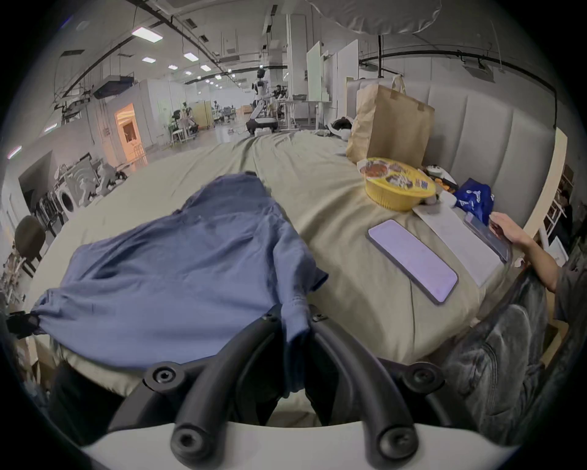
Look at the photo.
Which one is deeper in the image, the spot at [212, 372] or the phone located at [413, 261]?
The phone located at [413, 261].
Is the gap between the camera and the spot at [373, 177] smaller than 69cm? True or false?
True.
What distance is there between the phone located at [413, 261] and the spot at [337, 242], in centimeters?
~12.1cm.
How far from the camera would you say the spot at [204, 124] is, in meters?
~5.166m.
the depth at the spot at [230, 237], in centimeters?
~24.3cm.
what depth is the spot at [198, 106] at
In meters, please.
~4.675m.
